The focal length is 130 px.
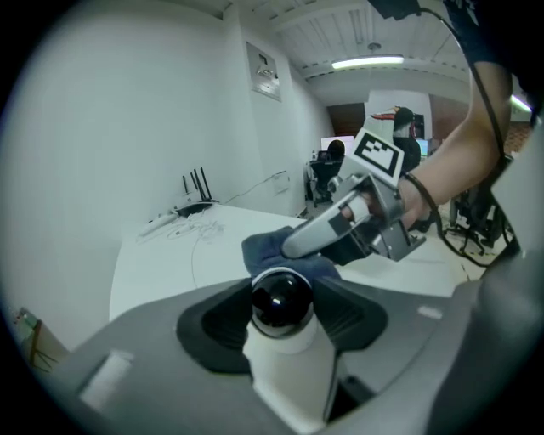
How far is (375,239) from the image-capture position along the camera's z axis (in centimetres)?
12.2

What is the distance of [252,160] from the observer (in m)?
1.043

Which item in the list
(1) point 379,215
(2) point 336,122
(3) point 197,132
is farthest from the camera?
(2) point 336,122

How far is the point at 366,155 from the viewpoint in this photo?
0.369 feet

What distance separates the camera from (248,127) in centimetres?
92.2

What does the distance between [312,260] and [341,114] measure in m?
4.954

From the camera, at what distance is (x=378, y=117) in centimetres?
53.9

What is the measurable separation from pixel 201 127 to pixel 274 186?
2.644 feet

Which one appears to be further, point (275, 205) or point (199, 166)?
point (275, 205)

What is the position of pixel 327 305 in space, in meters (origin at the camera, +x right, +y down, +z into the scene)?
(0.035, 0.061, 0.073)

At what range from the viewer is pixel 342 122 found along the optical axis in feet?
10.946

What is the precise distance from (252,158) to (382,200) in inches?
42.84

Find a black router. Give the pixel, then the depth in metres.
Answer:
(198, 191), 0.631 metres

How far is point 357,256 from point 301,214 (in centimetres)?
164.6

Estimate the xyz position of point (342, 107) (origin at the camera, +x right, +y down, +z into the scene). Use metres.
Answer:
(2.113, -3.451, 3.069)

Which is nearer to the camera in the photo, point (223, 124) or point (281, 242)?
point (281, 242)

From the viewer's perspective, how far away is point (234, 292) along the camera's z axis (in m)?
0.070

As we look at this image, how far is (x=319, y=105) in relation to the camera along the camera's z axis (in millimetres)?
2642
